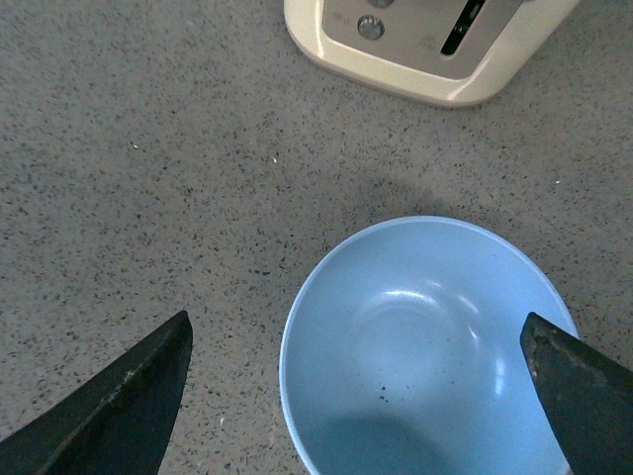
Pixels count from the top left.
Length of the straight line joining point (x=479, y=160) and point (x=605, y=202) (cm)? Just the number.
8.5

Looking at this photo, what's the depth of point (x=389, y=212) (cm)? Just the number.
24.1

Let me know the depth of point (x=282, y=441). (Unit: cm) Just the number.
20.8

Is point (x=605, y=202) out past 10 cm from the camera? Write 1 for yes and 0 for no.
1

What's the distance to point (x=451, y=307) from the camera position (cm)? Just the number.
21.9

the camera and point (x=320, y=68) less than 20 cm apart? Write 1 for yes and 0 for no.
0

